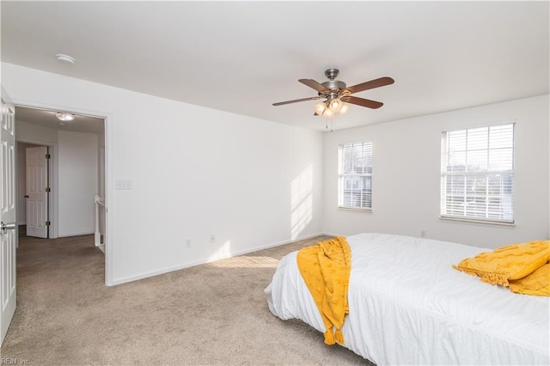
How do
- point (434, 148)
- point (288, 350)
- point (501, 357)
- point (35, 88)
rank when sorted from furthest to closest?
point (434, 148) > point (35, 88) > point (288, 350) > point (501, 357)

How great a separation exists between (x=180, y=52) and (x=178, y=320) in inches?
95.5

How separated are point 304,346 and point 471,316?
3.87 feet

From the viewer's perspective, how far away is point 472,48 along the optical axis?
7.46ft

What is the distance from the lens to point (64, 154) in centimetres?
596

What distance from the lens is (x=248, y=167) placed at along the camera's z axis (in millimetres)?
4656

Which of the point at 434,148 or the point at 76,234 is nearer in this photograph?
the point at 434,148

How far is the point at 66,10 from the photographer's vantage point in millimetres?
1809

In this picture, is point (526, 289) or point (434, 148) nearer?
point (526, 289)

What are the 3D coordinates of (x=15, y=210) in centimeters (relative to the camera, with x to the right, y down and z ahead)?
(-246, 26, 250)

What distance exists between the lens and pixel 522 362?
1.20m

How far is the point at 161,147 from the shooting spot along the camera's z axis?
12.0 ft

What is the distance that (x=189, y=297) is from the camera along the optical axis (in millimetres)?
2885

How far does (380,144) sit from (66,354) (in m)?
5.16

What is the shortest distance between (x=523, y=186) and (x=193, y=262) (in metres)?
4.76

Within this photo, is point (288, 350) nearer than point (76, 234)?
Yes

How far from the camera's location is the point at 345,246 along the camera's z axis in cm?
250

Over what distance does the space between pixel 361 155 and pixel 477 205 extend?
2.14m

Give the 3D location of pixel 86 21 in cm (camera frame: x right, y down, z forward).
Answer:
(-136, -117, 192)

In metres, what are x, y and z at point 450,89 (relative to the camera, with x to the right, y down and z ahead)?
(2.18, -1.15, 3.28)

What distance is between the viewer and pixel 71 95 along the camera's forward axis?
117 inches

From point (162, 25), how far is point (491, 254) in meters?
2.97

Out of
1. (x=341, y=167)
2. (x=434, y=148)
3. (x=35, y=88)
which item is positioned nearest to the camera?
(x=35, y=88)
